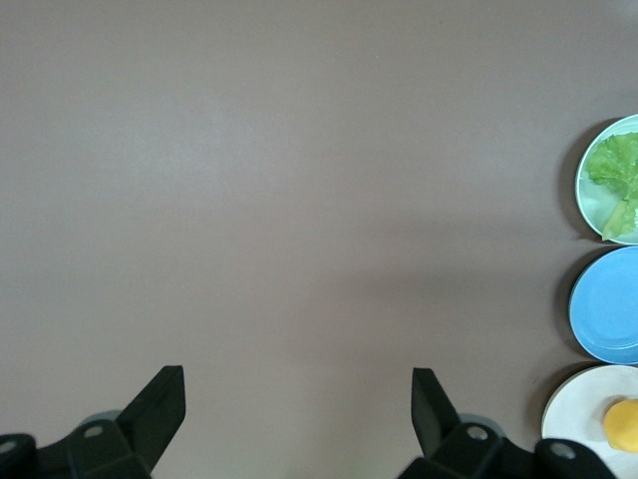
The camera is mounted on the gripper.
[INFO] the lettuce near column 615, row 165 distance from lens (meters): 0.586
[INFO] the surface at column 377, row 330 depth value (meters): 0.639
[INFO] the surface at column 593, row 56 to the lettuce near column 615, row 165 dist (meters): 0.167
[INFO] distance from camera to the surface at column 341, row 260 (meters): 0.622
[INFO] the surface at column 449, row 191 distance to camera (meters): 0.607
